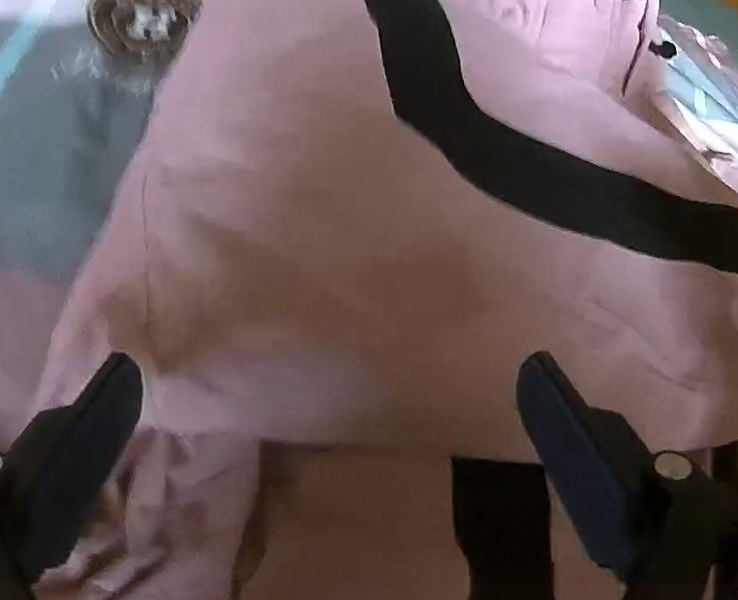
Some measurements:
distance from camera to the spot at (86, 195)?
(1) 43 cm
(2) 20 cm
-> 2
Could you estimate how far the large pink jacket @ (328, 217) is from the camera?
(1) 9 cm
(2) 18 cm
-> 2
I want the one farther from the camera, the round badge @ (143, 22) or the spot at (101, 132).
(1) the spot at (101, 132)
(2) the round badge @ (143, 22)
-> 2
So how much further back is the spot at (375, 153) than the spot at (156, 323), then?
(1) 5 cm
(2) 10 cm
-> 1
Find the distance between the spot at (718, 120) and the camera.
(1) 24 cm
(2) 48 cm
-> 2
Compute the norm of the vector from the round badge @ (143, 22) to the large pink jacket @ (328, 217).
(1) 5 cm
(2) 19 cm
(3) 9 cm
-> 2
